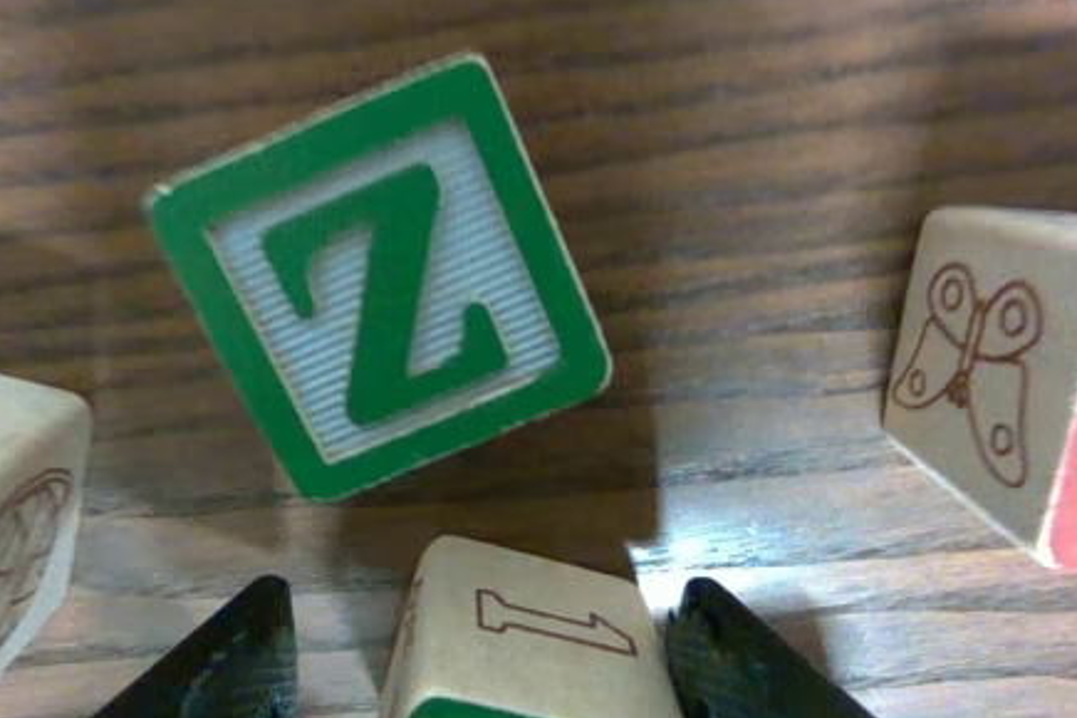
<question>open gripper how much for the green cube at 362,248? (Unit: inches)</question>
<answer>1.2</answer>
